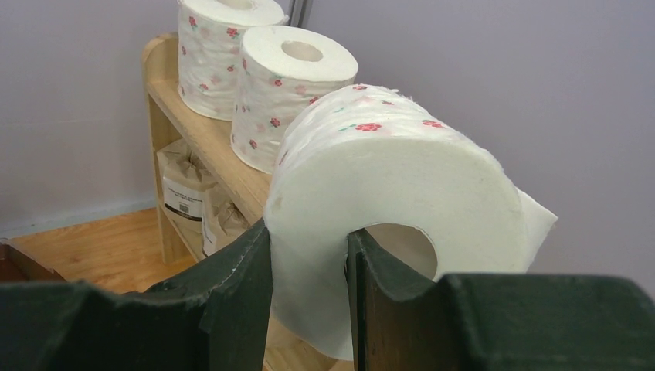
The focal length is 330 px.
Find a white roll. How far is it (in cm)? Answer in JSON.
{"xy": [299, 66], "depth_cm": 28.5}
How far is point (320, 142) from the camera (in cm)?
11.4
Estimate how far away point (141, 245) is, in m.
0.702
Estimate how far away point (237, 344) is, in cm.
8.5
